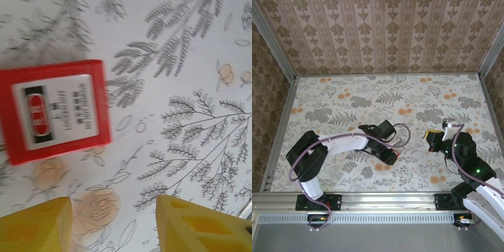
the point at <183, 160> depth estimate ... 5.9 in.
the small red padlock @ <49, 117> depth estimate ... 3.5 in.
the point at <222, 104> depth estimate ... 6.1 in.
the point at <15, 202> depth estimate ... 4.3 in.
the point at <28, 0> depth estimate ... 3.6 in.
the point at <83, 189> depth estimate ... 4.9 in.
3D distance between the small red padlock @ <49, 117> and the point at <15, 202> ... 2.1 in.
